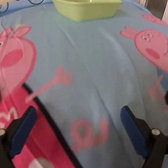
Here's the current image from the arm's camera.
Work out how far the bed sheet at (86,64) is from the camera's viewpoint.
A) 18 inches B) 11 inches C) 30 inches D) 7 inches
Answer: D
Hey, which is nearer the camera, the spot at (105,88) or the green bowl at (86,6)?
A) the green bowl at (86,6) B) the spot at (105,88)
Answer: B
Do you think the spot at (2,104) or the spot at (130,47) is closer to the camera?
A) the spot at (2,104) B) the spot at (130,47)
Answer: A
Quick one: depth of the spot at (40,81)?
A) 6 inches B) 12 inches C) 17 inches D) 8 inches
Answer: A
